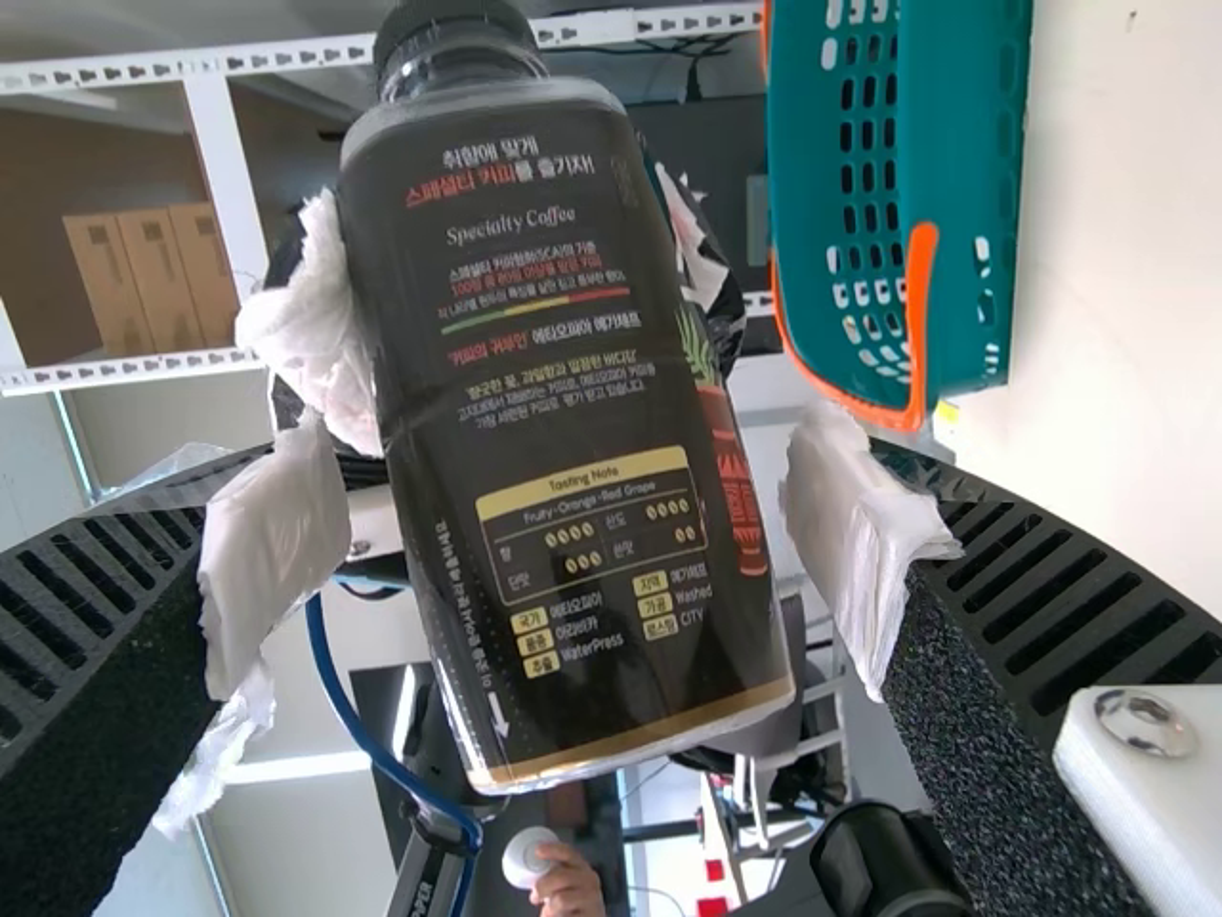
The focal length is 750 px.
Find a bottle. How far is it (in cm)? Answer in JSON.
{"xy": [575, 497], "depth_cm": 11.9}
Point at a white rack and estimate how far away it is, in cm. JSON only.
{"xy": [201, 67], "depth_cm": 91.1}
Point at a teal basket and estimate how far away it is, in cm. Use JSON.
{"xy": [863, 142], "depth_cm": 62.6}
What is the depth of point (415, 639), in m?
2.861
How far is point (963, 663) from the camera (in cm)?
7.5
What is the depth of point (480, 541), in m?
0.120
